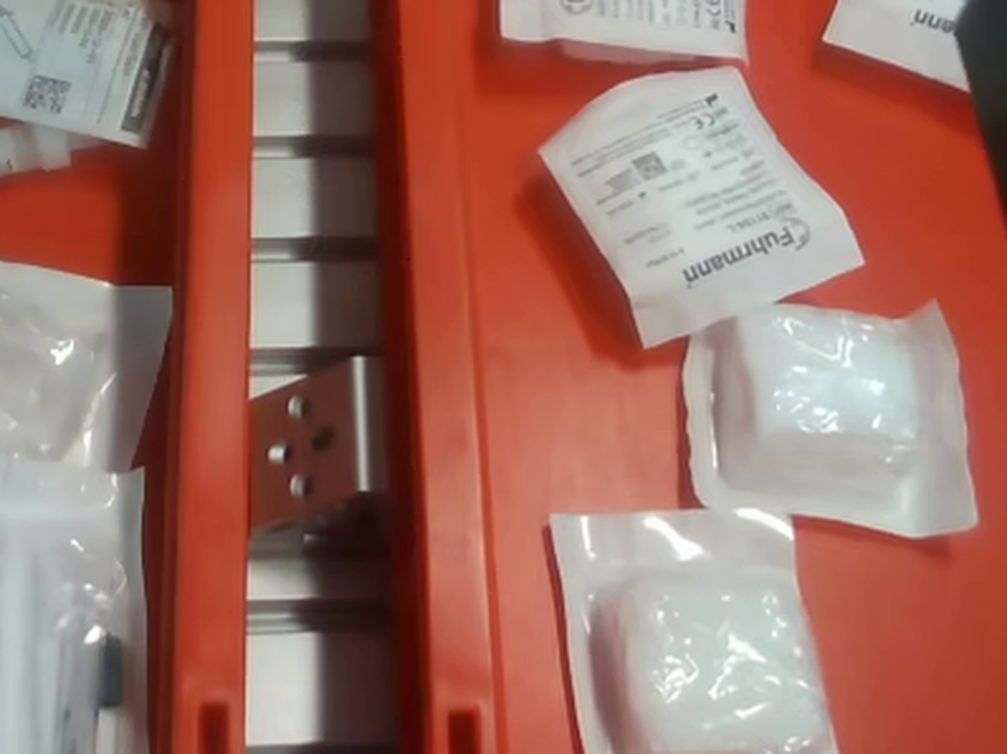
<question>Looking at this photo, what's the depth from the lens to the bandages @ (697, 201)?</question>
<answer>Roughly 472 millimeters.</answer>
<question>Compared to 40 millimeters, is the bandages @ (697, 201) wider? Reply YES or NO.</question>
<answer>YES</answer>
